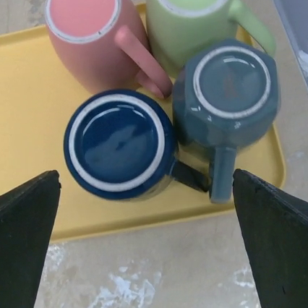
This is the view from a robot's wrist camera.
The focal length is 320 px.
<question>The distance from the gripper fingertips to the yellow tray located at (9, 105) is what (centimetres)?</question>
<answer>24.1 centimetres from the fingertips.</answer>
